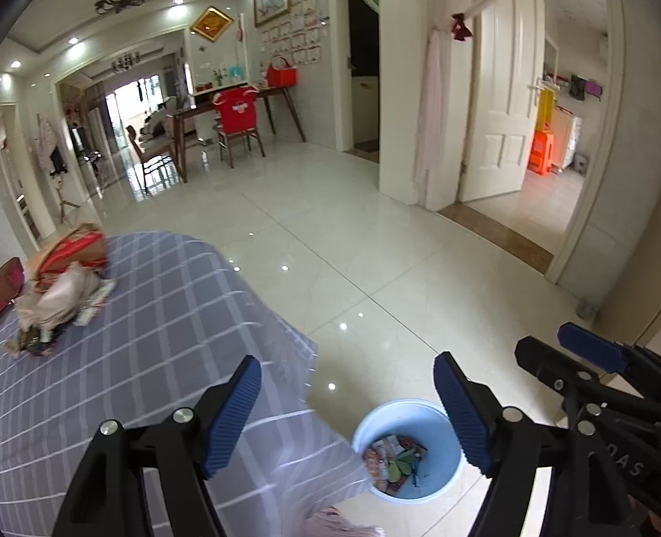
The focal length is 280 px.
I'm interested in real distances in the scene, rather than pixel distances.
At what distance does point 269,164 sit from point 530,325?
2463mm

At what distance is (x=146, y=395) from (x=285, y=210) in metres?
1.711

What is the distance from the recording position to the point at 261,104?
10.814ft

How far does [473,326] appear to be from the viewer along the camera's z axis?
3.304ft

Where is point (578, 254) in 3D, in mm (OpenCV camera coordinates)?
(1190, -89, 962)

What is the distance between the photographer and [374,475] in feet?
1.947

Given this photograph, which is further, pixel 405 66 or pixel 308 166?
pixel 308 166

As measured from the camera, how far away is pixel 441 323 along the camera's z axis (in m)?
1.037

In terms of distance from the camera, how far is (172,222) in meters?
1.873

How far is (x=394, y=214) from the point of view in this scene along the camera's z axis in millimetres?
1679

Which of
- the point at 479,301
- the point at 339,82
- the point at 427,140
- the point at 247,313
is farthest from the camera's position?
the point at 339,82

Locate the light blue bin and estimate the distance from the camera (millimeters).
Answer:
[440, 429], 564 millimeters

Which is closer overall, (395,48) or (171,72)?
(395,48)

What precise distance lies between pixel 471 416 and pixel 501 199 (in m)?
2.237

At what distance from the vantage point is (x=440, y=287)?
1.187 metres

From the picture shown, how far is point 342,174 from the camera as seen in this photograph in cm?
219.6

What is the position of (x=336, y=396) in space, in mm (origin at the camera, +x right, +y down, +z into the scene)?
(15, 417, 854)

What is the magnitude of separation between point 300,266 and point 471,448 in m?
1.314

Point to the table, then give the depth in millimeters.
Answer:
(129, 326), 208 millimeters
